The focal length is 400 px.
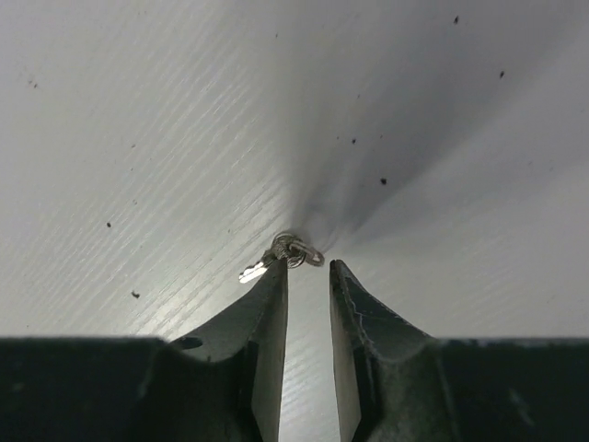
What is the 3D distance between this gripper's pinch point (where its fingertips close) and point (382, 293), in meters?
0.038

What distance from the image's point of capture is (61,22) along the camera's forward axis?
13.7 centimetres

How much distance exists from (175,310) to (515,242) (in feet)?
0.486

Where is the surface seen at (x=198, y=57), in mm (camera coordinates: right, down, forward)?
(-32, -55, 135)

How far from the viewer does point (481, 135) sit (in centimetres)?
13.2

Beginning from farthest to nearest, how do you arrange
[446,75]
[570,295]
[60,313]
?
[60,313] → [570,295] → [446,75]

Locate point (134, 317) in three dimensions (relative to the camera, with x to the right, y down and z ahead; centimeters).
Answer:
(-7.5, 4.6, 19.1)

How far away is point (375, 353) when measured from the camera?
0.215 ft

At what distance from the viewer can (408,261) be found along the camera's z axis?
15.7 cm

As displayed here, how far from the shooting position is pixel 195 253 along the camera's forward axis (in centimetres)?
17.0

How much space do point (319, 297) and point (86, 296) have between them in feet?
0.361

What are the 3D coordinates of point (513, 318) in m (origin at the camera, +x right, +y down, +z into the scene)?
(0.092, 0.041, 0.162)

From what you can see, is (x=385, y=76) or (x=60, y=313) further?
(x=60, y=313)

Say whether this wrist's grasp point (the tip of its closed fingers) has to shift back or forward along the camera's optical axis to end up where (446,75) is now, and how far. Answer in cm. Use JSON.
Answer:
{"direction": "back", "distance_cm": 2.4}

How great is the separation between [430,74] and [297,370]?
143 mm

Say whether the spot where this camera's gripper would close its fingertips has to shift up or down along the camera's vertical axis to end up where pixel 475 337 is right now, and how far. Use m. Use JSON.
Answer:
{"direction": "down", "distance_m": 0.033}

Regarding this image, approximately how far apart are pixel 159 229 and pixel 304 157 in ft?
0.227

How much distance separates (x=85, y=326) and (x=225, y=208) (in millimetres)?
103

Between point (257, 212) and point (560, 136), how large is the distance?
0.361 ft

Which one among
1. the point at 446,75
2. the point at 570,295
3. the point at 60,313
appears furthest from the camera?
the point at 60,313

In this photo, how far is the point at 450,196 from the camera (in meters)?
0.143

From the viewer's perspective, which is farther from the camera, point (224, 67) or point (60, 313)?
point (60, 313)

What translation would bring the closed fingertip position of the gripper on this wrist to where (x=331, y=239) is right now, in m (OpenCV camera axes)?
(0.010, -0.010, 0.008)

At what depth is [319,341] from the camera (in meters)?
0.182

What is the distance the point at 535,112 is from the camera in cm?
12.6

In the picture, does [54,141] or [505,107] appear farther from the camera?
[54,141]

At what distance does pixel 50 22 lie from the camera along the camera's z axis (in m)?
0.137
